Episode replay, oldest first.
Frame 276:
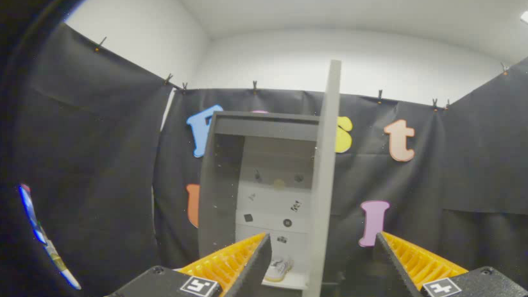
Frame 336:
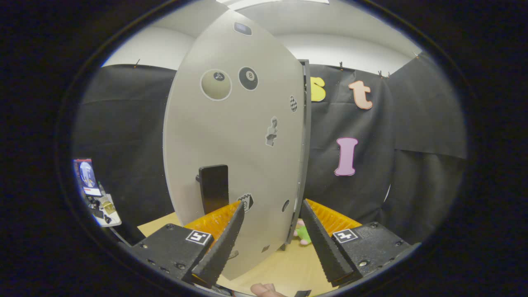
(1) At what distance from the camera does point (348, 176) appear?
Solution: about 0.846 metres
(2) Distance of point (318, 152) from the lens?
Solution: about 0.904 metres
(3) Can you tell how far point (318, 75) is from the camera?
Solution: about 0.834 metres
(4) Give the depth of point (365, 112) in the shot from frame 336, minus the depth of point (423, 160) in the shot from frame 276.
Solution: -0.170 metres
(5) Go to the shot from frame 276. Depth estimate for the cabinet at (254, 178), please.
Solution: about 0.912 metres
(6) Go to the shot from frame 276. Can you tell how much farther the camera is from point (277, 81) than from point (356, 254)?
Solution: about 0.717 metres
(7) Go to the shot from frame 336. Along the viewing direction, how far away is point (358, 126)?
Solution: about 0.790 metres
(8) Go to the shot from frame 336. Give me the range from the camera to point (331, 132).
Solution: about 0.864 metres
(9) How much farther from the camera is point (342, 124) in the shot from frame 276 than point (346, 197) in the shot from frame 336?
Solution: 0.270 metres
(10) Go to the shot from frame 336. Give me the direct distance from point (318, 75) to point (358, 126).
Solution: about 0.542 metres
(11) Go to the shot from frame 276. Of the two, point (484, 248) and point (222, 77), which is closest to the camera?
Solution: point (484, 248)
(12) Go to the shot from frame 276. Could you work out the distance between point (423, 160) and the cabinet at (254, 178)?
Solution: about 0.921 metres
